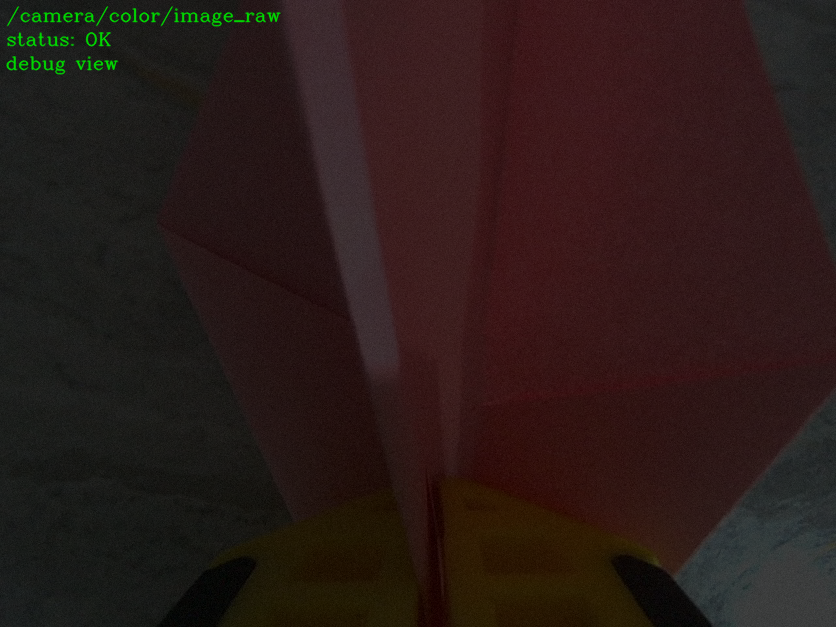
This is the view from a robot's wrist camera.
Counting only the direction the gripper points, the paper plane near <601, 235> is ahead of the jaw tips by 1.3 centimetres.
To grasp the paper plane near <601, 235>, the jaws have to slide right.
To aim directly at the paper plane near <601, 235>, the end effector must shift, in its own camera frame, up.
